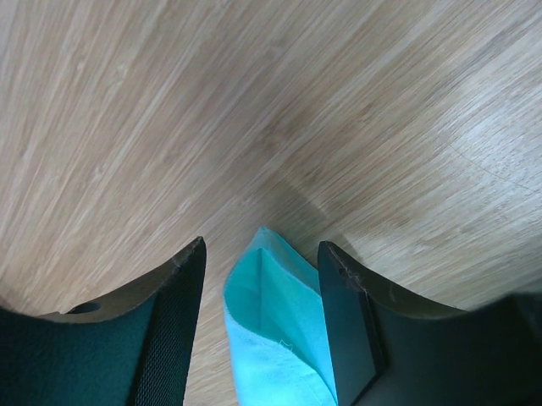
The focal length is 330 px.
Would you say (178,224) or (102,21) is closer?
(102,21)

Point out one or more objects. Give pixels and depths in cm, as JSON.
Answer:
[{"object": "t-shirt", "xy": [271, 338], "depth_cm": 17.1}]

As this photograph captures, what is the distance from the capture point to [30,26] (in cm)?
17.2

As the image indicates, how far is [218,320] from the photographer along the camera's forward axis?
21.8 cm

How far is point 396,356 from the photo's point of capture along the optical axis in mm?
63

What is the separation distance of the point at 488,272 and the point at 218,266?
13.7 centimetres

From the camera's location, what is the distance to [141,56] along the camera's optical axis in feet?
0.516

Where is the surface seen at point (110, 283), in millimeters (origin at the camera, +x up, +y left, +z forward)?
(-58, 119, 243)

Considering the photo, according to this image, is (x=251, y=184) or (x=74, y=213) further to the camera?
(x=74, y=213)

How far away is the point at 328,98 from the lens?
13.6 cm

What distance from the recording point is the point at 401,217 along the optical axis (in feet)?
0.479

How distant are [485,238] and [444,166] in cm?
3.6

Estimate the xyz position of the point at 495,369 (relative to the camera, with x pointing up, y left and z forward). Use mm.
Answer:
(-21, -28, 41)

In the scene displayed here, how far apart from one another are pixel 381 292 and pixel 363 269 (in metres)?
0.020

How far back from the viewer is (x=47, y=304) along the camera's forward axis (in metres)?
0.288

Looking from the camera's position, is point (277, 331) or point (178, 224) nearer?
point (277, 331)

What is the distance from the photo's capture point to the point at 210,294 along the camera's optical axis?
8.25 inches

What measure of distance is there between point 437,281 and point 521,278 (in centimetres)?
3.2
